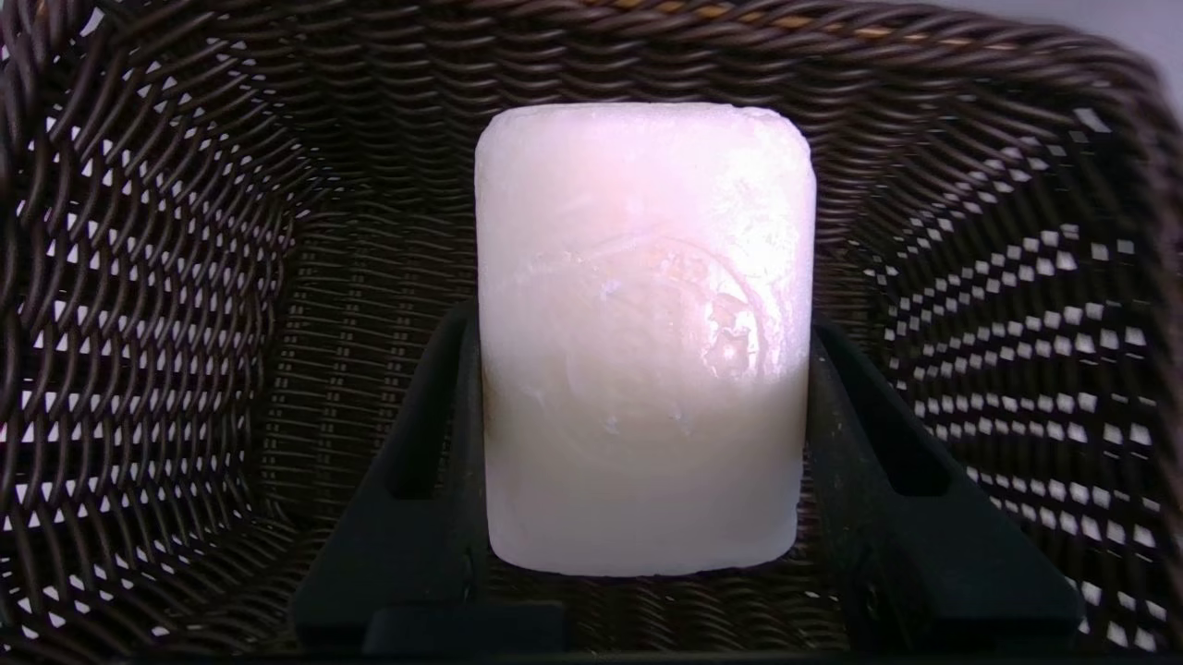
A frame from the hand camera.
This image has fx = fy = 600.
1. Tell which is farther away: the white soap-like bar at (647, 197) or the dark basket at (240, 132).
Probably the dark basket.
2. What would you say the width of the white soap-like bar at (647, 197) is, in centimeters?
The white soap-like bar at (647, 197): about 6.4 centimeters.
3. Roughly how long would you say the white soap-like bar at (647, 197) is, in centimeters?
I'd guess 9.0 centimeters.
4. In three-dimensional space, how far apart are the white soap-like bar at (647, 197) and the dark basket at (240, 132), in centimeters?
Close to 16.7 centimeters.
